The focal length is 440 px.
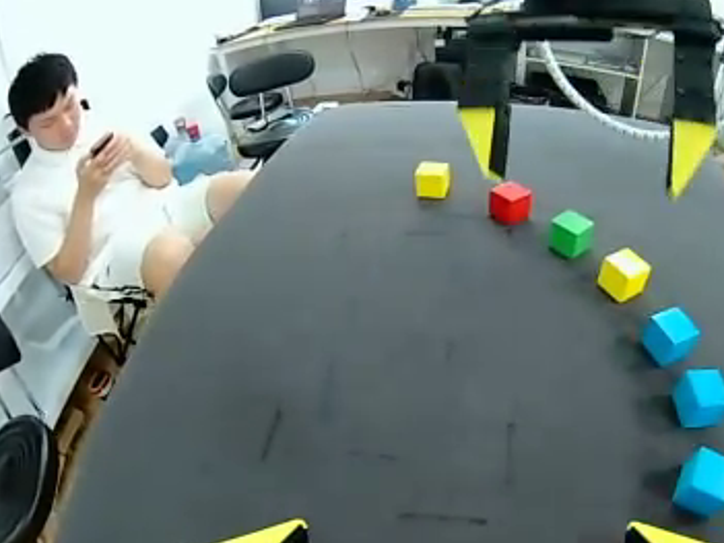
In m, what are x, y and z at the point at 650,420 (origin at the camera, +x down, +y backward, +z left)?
(0.096, -0.235, -0.196)

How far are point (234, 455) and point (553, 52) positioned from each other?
9.309 feet

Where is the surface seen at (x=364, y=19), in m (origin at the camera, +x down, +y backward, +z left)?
(-1.422, -2.158, 0.075)

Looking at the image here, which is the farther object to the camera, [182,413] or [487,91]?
[182,413]

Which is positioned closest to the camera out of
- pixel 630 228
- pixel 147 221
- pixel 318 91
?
pixel 630 228

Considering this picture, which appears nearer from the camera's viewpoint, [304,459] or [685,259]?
[304,459]

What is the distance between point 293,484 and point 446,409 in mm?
115

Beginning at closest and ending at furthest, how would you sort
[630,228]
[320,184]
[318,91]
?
[630,228] < [320,184] < [318,91]

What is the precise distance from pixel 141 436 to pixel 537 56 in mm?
2720

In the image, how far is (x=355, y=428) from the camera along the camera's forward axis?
27.9cm

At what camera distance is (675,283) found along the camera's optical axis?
1.073 feet

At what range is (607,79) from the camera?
7.813 feet

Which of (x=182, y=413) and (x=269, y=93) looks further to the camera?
(x=269, y=93)

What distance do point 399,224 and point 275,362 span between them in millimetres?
194

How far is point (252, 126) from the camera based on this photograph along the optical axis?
1.50m

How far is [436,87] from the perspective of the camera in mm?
2167

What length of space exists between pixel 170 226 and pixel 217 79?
1389mm

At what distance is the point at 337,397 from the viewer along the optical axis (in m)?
0.30

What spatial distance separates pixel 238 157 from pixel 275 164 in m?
1.49

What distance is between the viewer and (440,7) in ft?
7.23

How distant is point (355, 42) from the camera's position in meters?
2.83

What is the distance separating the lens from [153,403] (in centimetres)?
33.0

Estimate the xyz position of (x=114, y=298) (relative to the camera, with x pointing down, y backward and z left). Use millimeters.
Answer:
(31, -1066, 691)
